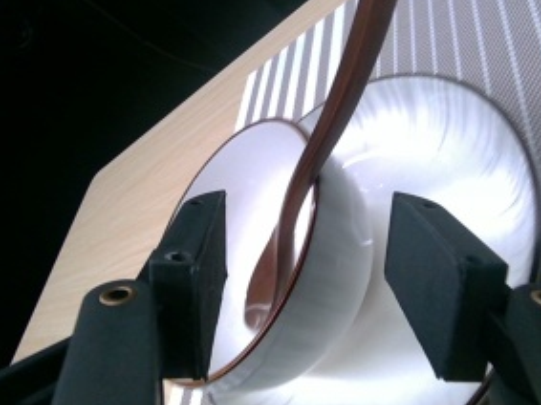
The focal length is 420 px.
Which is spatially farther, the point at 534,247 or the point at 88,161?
the point at 88,161

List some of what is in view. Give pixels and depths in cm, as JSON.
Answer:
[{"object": "fork", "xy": [350, 69], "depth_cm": 10.3}]

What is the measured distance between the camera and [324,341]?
0.474 ft

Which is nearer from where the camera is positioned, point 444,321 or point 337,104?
point 444,321

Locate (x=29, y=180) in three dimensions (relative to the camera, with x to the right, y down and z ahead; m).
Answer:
(-0.734, -0.067, 1.248)

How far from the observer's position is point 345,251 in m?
0.14

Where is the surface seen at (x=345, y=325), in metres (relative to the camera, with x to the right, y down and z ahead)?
(0.027, 0.044, 0.149)

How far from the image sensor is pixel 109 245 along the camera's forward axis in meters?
0.53

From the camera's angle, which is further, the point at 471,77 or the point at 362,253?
the point at 471,77

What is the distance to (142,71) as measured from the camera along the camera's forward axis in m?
1.50

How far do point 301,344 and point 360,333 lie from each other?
0.175ft

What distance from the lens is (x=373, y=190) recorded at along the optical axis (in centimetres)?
21.8

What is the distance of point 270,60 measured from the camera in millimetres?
409

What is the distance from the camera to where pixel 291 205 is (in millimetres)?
149

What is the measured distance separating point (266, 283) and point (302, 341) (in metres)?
0.04

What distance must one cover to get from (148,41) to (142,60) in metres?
0.07

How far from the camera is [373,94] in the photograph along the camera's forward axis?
0.706 feet

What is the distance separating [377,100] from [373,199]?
5.2cm
